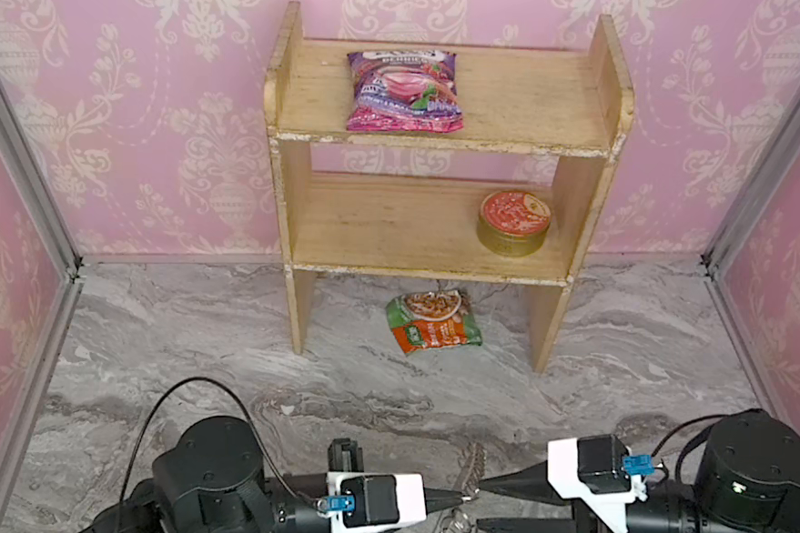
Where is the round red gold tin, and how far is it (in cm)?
(511, 224), 93.0 cm
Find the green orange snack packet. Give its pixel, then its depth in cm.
(421, 320), 112.2 cm
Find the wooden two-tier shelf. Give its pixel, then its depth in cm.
(571, 102), 80.6 cm
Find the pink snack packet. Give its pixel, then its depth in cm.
(392, 91), 76.9 cm
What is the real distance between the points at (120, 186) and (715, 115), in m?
0.968
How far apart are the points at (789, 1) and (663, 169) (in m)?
0.282
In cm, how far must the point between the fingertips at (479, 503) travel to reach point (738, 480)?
19.1
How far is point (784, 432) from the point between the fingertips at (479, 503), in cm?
22.1
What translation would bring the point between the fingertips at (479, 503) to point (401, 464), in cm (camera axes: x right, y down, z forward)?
-3.3, 6.1, 44.2
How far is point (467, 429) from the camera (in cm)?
101.0
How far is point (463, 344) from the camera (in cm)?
109.9
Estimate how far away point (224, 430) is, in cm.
45.2
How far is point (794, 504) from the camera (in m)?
0.422
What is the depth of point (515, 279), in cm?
91.6
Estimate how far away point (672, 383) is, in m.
1.068
